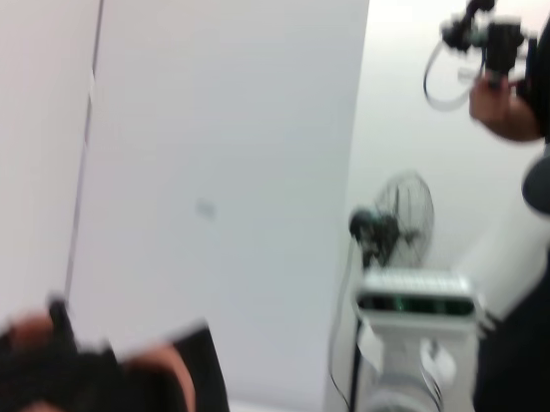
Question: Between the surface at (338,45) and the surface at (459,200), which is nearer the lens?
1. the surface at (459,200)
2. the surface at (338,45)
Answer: 2.

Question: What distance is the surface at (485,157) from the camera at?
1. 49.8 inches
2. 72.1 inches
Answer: 2.

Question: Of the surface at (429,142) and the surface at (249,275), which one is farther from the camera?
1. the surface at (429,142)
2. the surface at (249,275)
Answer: 1.

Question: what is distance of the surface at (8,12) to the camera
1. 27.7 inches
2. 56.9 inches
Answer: 1.

